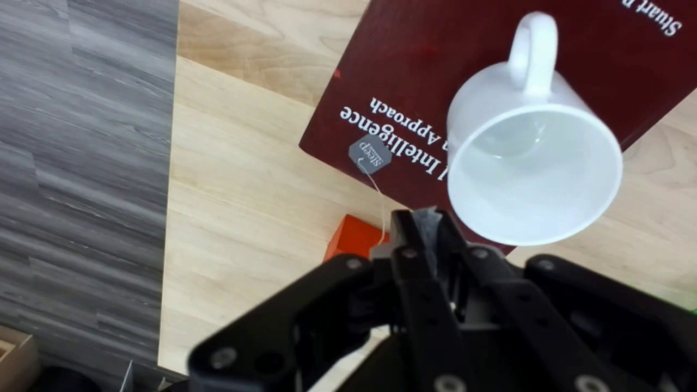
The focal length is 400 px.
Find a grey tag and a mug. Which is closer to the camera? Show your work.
Grey tag: pixel (370, 154), depth ≈ 29.9 cm
Mug: pixel (536, 179), depth ≈ 24.3 cm
Depths: 24.3 < 29.9
Closer: mug
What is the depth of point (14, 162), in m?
1.69
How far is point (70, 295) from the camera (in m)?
2.17
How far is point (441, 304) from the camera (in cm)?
9.5
